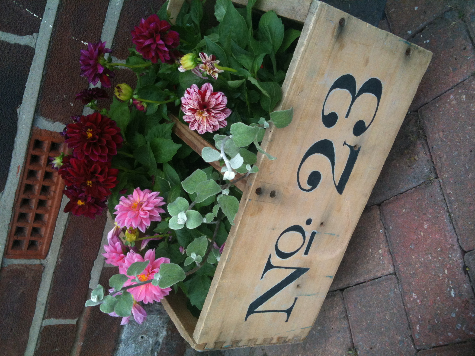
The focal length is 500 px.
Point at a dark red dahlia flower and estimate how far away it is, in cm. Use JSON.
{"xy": [90, 177], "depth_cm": 63.3}
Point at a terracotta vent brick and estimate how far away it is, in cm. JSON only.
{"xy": [36, 199], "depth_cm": 83.5}
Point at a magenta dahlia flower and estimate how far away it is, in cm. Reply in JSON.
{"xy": [94, 137], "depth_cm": 62.8}
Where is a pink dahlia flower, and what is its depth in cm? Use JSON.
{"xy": [145, 275], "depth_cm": 62.6}
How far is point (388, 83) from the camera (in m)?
0.63
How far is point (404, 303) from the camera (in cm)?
74.4
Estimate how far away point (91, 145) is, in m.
0.63
